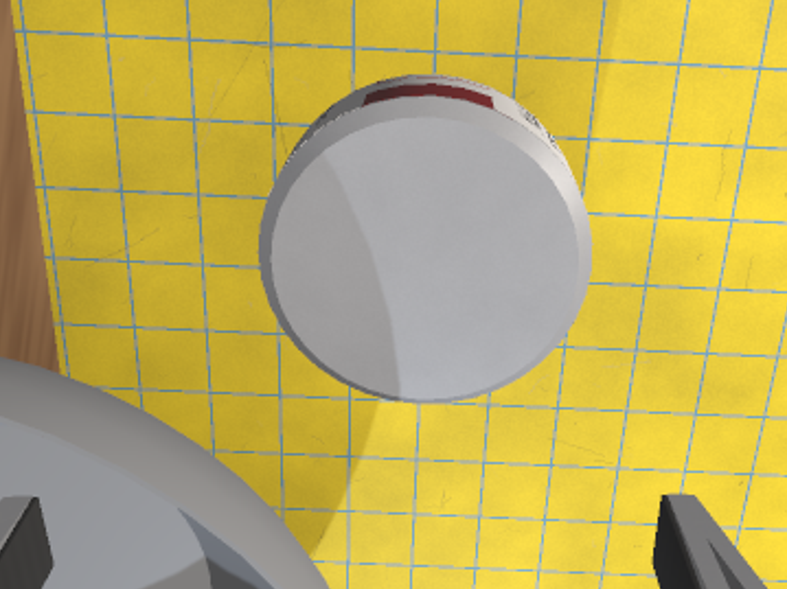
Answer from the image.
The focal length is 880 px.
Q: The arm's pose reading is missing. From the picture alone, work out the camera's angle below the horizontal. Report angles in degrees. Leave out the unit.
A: 64
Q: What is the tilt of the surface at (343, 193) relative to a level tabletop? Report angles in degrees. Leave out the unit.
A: 0
